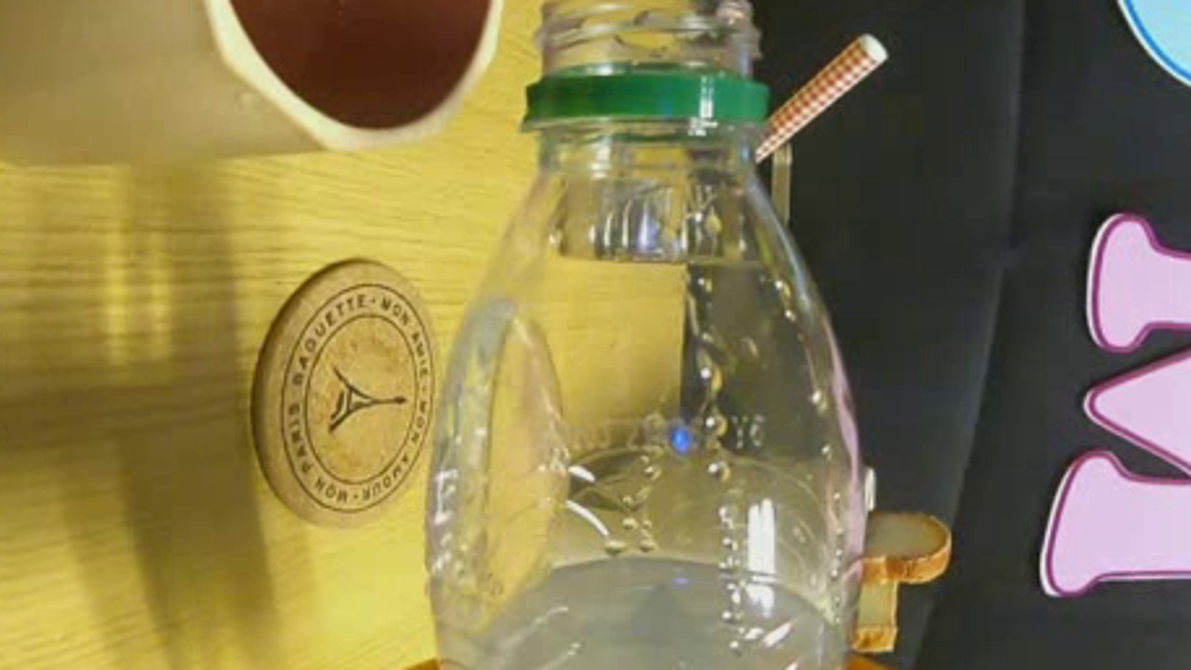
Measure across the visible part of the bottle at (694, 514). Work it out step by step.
Actual span: about 5.6 cm
Edge pixels: (428, 514), (866, 514)
Span in the image = 866 - 428 = 438 px
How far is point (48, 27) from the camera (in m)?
0.098
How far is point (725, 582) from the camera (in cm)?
9.7
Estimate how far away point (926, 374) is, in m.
0.669
